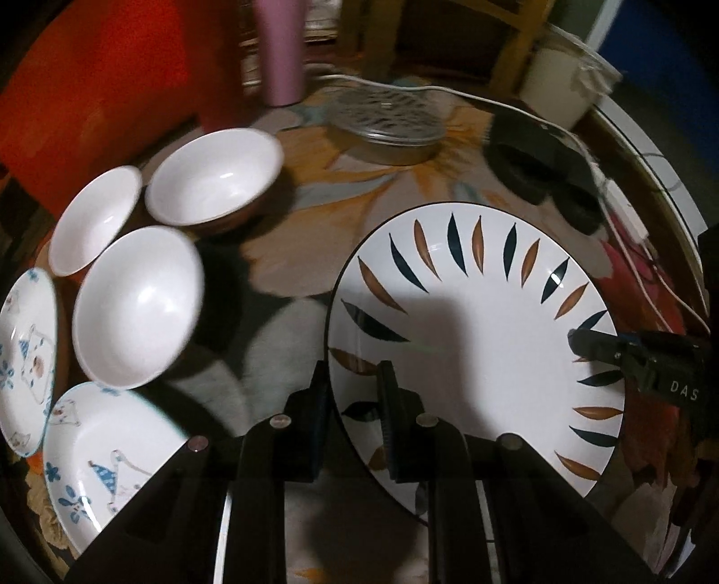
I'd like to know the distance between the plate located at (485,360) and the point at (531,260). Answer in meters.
0.084
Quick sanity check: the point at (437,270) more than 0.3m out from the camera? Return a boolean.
False
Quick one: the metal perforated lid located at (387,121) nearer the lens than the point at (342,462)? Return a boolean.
False
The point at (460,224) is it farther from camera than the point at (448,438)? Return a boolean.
True
